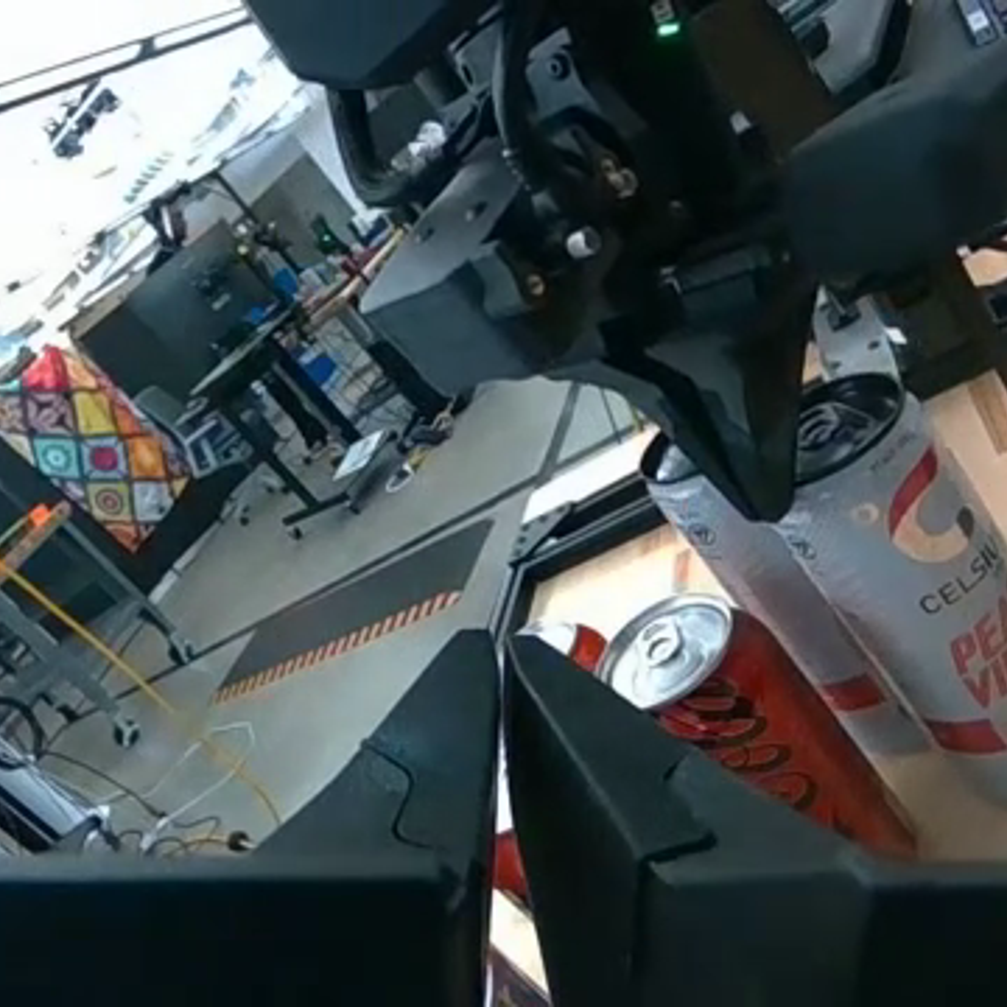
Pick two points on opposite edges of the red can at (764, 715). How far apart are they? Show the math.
Physical size: about 12.9 cm
Endpoints: (637, 616), (913, 831)
Size in the image = sqrt((913 - 637)^2 + (831 - 616)^2) = 350 px
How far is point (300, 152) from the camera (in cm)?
525.1
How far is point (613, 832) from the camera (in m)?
0.064
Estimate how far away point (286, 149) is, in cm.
521.3
